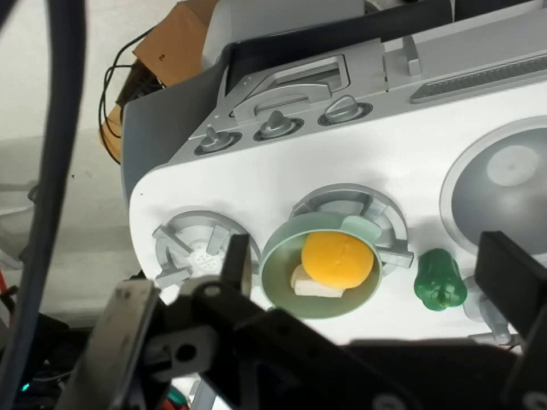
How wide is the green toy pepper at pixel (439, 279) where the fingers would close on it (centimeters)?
4.9 cm

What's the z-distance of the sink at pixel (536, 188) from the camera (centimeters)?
41.1 cm

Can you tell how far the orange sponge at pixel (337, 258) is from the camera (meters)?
0.378 m

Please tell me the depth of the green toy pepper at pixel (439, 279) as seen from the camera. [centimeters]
41.0 cm

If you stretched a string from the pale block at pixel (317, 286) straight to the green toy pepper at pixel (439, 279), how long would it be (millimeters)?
120 mm

